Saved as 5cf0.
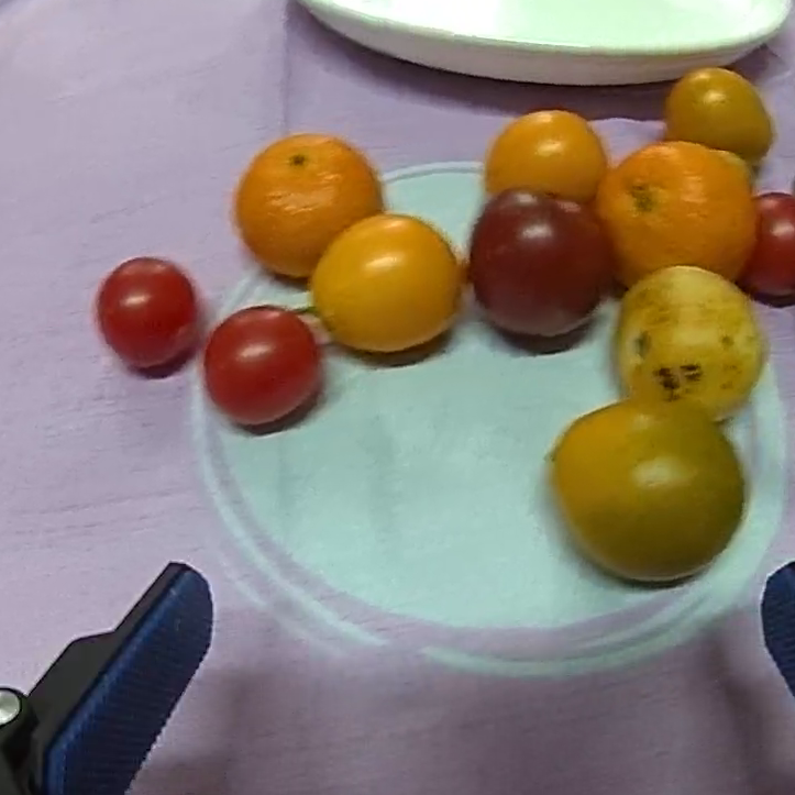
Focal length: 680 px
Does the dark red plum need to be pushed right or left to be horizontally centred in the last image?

Left

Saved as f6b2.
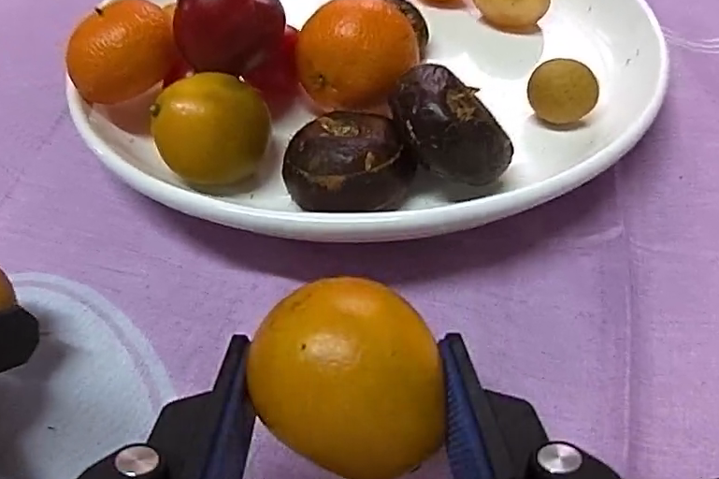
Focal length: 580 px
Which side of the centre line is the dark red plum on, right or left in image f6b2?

Left

